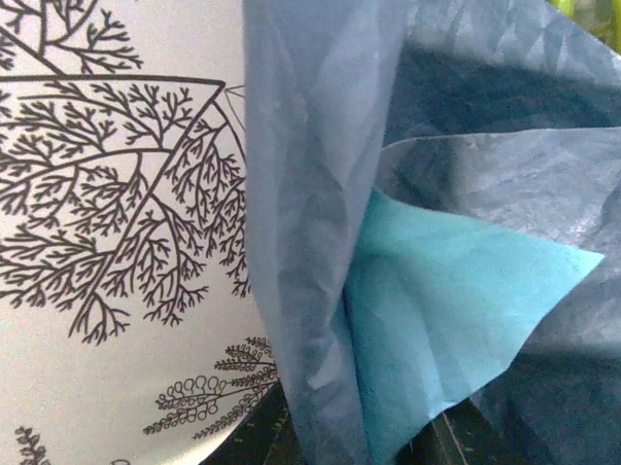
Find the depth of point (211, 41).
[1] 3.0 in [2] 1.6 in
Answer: 1
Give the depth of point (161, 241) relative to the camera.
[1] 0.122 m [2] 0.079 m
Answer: 2
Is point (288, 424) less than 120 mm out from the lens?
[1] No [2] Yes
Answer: 2
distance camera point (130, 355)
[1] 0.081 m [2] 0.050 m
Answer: 1
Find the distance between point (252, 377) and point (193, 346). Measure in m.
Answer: 0.016 m
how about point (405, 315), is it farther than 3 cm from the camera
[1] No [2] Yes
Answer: 2
